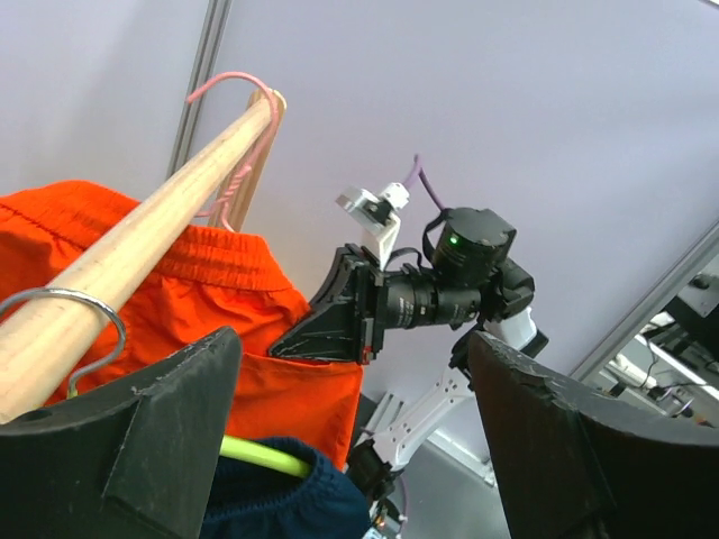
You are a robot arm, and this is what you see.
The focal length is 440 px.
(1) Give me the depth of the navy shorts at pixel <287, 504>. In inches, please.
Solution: Looks like 10.7 in.
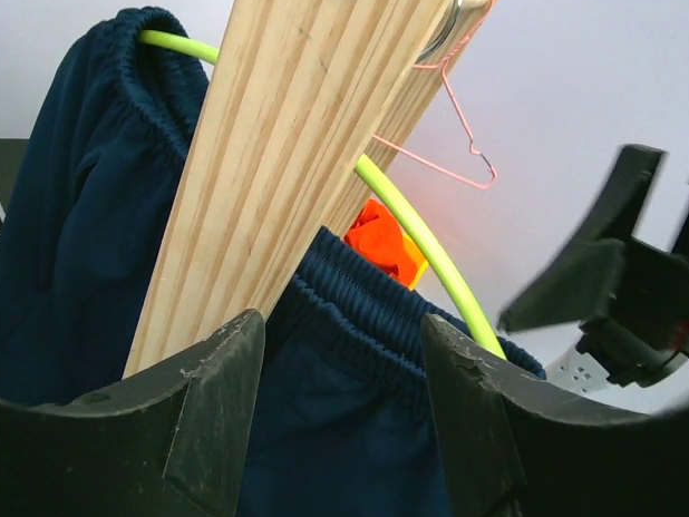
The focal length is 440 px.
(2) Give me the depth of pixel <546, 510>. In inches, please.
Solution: Looks like 2.3 in.
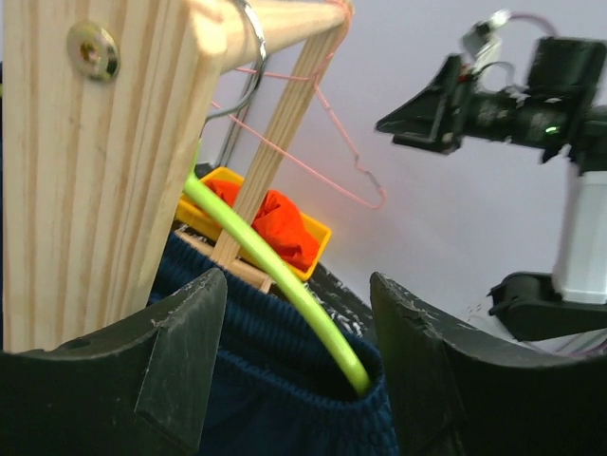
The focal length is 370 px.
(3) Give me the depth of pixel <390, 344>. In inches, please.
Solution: Looks like 4.2 in.
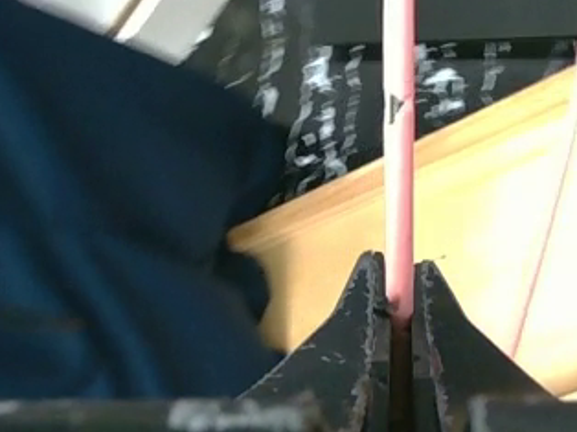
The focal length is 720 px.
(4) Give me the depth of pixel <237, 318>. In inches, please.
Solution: Looks like 23.4 in.
